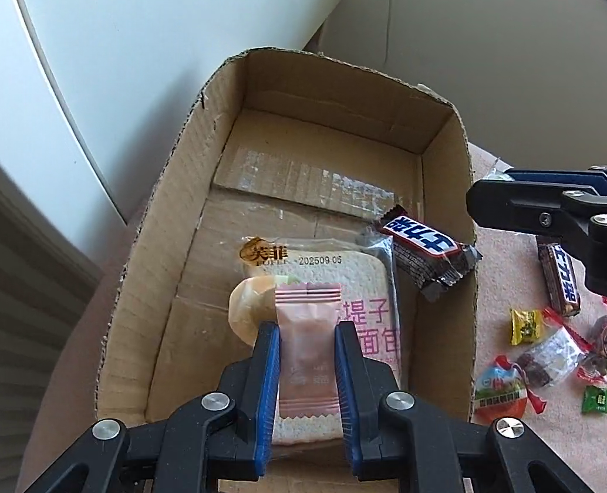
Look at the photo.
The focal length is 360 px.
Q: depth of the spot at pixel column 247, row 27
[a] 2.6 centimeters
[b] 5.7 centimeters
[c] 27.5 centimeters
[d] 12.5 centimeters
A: [c] 27.5 centimeters
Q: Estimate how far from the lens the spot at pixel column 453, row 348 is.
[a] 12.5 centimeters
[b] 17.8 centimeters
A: [b] 17.8 centimeters
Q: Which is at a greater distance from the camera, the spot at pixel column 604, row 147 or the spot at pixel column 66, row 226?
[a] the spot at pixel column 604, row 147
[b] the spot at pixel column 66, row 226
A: [a] the spot at pixel column 604, row 147
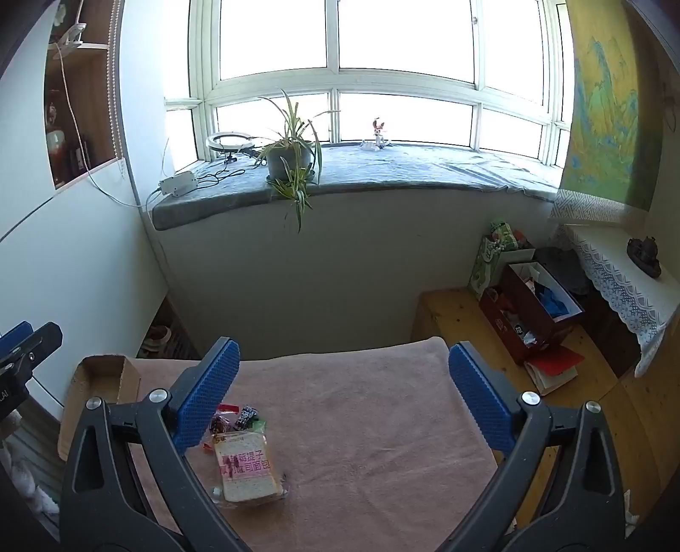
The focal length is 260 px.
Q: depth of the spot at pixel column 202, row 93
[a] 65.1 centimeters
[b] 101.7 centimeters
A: [b] 101.7 centimeters
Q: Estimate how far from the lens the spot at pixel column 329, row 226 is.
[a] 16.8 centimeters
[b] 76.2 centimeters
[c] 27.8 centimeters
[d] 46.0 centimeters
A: [b] 76.2 centimeters
